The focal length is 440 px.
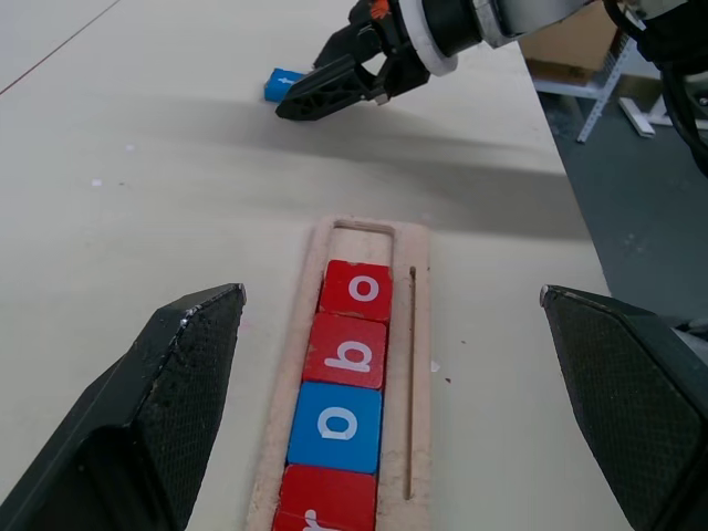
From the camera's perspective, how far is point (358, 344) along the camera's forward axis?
166 millimetres

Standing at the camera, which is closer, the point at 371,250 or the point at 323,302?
the point at 323,302

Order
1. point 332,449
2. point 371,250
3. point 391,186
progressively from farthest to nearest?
1. point 391,186
2. point 371,250
3. point 332,449

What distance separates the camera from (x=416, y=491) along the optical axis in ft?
0.450

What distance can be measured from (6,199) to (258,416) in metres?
0.162

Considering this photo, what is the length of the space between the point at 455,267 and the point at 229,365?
0.461 ft

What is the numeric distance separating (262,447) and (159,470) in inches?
3.37

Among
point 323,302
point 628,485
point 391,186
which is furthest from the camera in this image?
point 391,186

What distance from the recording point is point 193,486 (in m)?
0.072

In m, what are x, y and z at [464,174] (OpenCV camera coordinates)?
(0.067, -0.056, 0.259)

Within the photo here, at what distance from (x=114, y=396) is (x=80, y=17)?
38.2 cm

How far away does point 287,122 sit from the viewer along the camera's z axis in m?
0.270

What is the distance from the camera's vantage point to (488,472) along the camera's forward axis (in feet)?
0.477

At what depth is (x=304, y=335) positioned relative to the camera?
6.72 inches

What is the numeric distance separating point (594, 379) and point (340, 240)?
14.4 cm

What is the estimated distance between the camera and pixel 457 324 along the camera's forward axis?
186 millimetres

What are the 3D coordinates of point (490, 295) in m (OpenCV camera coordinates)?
(0.063, 0.013, 0.199)

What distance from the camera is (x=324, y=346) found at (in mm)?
163

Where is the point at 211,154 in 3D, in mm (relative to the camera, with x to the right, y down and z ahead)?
(-78, -64, 241)

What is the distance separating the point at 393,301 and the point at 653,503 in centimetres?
12.7

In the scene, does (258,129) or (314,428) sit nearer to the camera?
(314,428)

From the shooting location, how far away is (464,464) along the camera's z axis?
0.483 feet

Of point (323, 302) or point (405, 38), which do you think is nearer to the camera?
point (323, 302)
